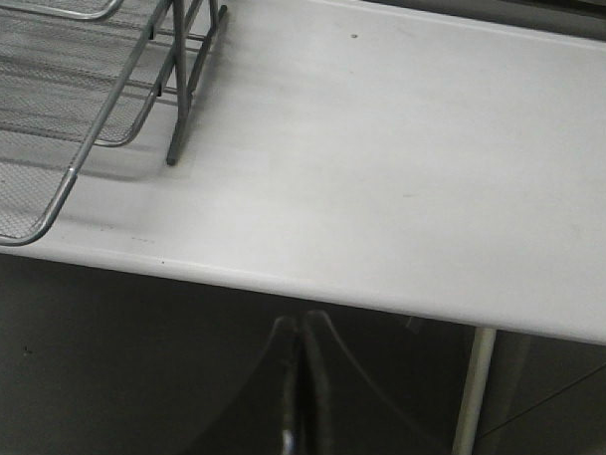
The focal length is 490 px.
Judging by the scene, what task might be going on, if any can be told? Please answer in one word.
Unclear
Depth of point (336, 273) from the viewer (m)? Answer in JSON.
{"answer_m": 0.443}
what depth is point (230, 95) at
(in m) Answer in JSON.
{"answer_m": 0.560}
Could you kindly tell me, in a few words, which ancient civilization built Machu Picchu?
The Inca civilization
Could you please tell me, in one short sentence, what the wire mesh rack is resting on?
The wire mesh rack is on the white table.
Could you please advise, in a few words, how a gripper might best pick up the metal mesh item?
Grip its tubular metal frame
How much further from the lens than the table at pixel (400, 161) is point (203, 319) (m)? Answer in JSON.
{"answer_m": 0.651}
